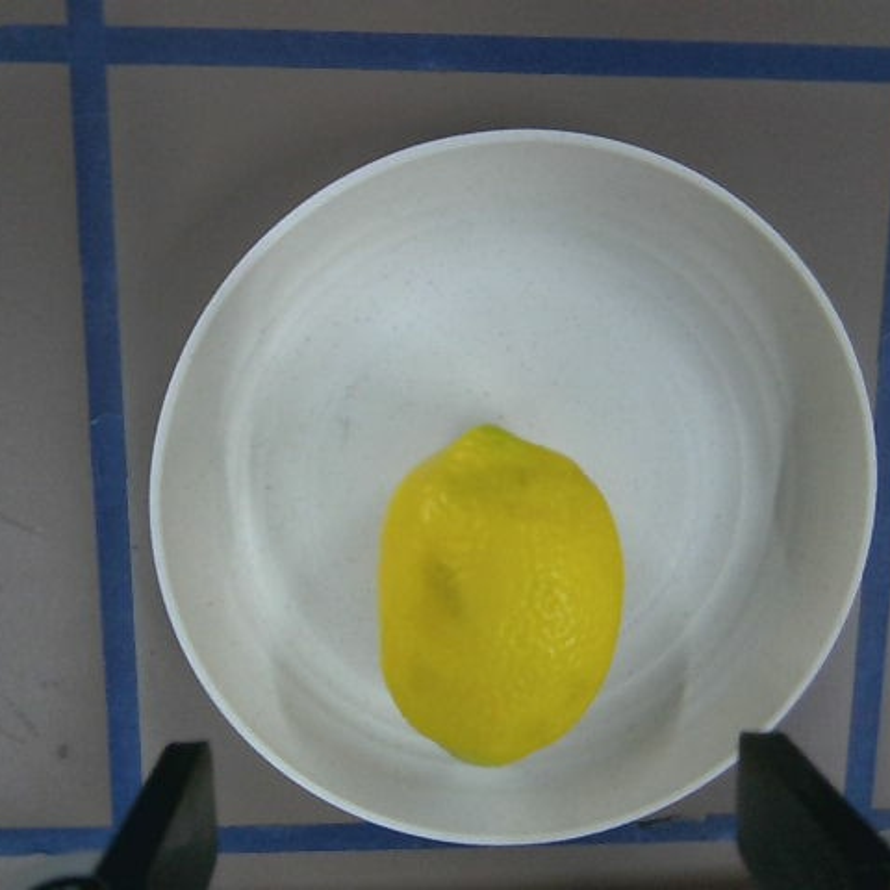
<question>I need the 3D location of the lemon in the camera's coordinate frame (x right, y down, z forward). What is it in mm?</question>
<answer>(22, 29, 203)</answer>
